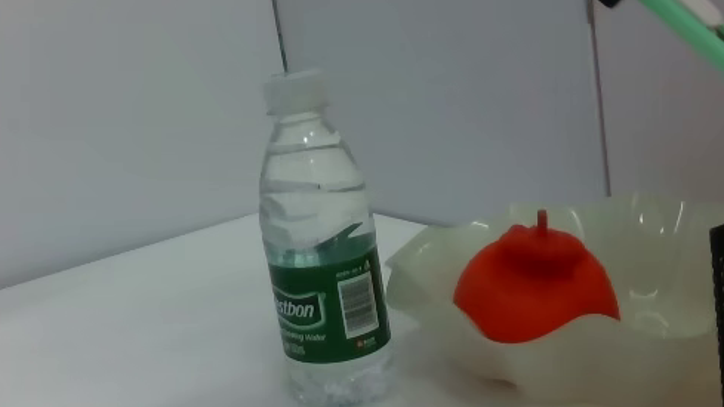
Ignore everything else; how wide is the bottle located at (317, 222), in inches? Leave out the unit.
2.2
